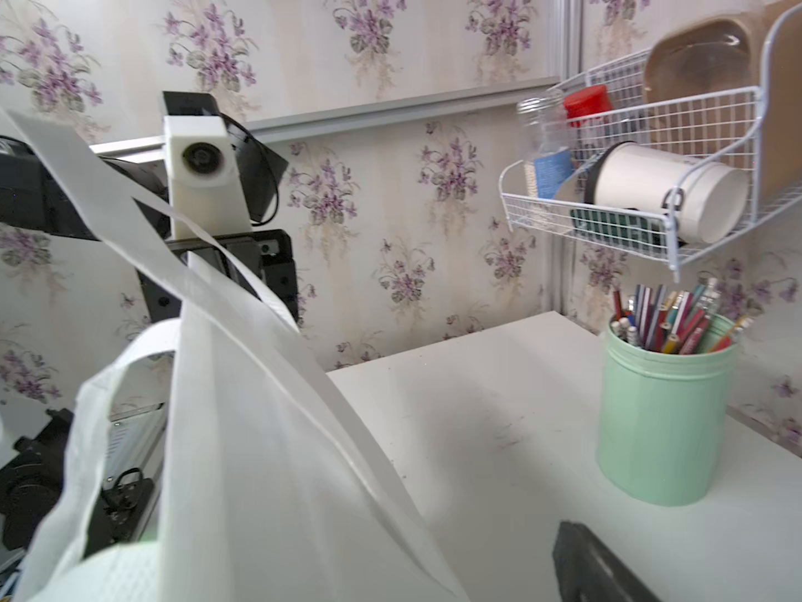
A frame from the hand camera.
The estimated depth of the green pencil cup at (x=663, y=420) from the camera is 32.9 cm.
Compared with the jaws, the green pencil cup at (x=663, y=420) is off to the right.
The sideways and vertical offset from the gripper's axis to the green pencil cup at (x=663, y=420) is 22.4 cm right and 12.6 cm down.
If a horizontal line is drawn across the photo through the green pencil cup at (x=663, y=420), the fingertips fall below it.
